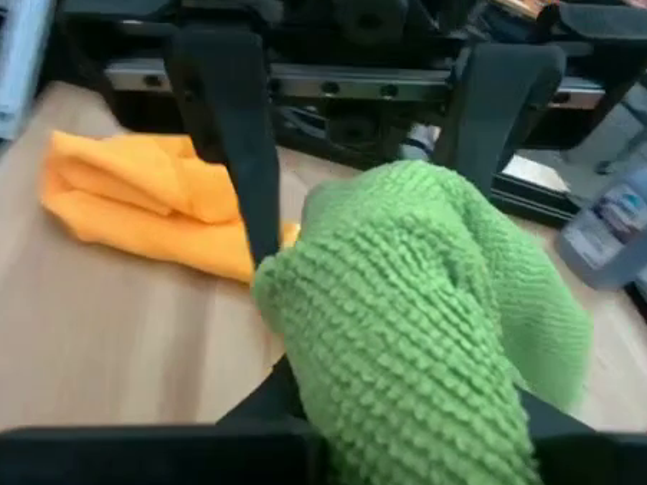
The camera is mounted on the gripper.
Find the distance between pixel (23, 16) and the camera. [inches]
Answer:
15.3 in
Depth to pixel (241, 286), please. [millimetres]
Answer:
374 mm
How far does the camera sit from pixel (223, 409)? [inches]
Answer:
11.8 in
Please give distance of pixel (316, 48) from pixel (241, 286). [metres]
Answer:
0.257 m
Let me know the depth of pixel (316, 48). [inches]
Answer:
5.7 in
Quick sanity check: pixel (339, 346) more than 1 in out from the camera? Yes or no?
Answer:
yes
